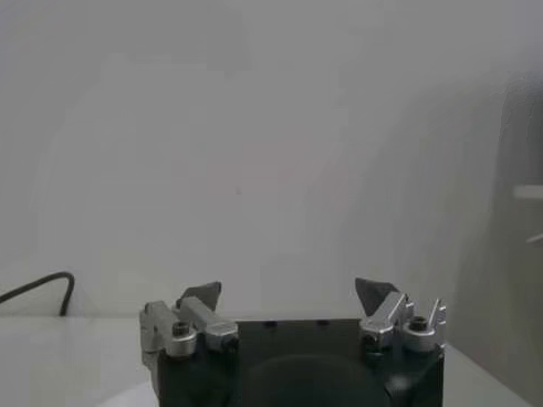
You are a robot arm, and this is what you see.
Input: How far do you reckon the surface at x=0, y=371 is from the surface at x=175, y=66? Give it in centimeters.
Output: 39.1 cm
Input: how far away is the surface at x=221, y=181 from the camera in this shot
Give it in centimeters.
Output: 51.4 cm
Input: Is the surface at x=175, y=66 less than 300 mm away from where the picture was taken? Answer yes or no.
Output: no
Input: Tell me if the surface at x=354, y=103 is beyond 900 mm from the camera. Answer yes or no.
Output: no
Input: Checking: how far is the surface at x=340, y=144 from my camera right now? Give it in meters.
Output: 0.534 m
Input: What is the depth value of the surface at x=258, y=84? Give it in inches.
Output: 20.0 in
